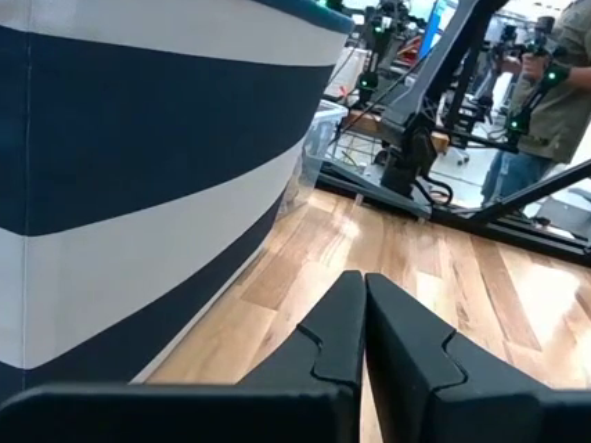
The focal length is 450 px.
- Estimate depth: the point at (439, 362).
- Approx. 63 mm.
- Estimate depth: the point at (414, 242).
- Approx. 668 mm.
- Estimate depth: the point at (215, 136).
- Approx. 230 mm.
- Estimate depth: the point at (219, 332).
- Approx. 367 mm.
